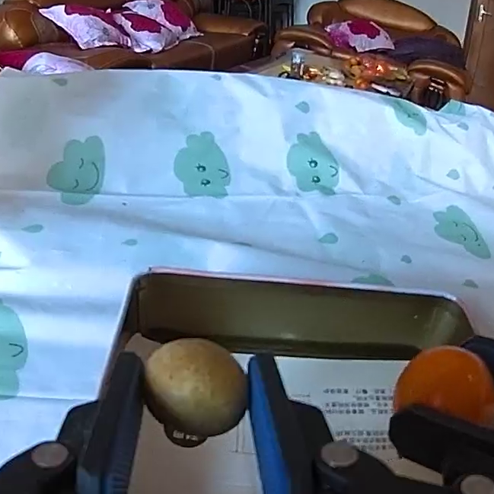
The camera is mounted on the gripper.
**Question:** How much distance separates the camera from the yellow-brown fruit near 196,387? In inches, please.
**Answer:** Somewhere near 4.1 inches.

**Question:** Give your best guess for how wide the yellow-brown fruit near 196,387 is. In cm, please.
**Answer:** Maybe 2.4 centimeters.

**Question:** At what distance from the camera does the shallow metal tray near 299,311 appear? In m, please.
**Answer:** It's roughly 0.204 meters from the lens.

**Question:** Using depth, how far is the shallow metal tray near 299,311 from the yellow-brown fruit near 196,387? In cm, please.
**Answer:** approx 11.0 centimeters

